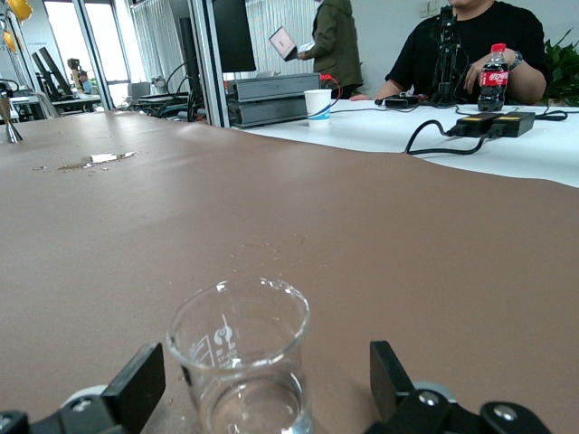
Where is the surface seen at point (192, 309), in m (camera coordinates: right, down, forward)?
(-0.063, 0.058, 0.221)

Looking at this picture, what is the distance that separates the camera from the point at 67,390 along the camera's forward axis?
0.171 metres

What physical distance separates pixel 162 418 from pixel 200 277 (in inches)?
4.47

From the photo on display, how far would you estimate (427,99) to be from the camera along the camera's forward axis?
1126 millimetres

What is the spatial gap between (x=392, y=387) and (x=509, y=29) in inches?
54.59

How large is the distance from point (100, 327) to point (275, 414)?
0.128 metres

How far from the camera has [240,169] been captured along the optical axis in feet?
1.707

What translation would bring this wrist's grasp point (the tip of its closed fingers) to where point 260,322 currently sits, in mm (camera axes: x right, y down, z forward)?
(-8, 2, 42)

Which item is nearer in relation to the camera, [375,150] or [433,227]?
[433,227]

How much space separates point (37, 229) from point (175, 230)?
0.528ft

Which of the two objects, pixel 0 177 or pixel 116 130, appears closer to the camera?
pixel 0 177

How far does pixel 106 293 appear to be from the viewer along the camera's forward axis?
9.74 inches

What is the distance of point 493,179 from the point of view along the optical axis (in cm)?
39.6

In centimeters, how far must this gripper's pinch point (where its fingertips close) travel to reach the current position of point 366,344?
5.5

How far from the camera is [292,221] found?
1.104 feet

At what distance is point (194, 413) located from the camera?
0.505 feet

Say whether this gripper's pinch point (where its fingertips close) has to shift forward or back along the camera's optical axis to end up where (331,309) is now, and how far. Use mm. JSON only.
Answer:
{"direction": "forward", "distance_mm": 48}

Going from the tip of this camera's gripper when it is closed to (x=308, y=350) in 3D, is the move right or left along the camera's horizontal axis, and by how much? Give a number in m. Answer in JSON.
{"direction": "right", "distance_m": 0.019}

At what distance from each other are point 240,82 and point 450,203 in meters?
0.708

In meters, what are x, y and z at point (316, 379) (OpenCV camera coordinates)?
(0.012, 0.077, 0.166)

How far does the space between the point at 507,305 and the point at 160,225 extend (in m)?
0.302

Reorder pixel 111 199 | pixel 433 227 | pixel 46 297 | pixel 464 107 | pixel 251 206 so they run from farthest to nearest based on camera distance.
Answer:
pixel 464 107
pixel 111 199
pixel 251 206
pixel 433 227
pixel 46 297

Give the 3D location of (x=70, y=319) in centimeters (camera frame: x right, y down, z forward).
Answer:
(-14.2, 6.5, 22.2)

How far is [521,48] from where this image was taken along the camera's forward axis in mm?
1115

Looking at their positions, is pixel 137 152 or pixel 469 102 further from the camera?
pixel 469 102

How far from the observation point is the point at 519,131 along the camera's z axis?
0.618m

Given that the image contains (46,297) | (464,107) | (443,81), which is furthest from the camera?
(443,81)
